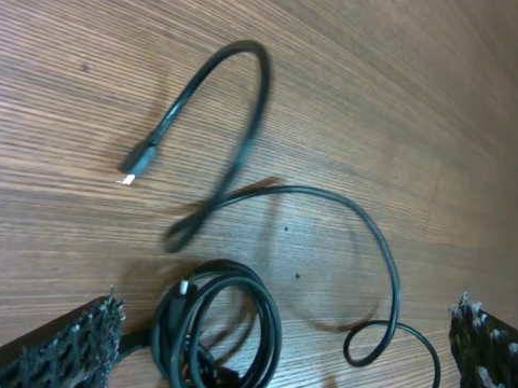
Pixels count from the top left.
- Horizontal alignment with the small plug at 137,161 requires moving which way, left or right?
- Left.
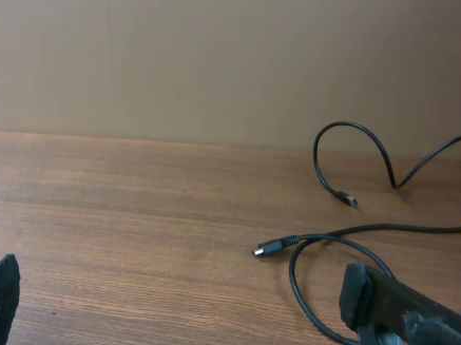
- Horizontal alignment with the small plug at 267,249 requires moving which way, left or right?
- Right.
